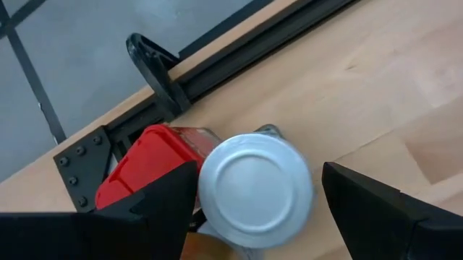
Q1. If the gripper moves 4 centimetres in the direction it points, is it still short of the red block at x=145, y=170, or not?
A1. No.

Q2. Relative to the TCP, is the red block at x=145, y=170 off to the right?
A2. No.

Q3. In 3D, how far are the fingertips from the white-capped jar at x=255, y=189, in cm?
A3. 2.2 centimetres.

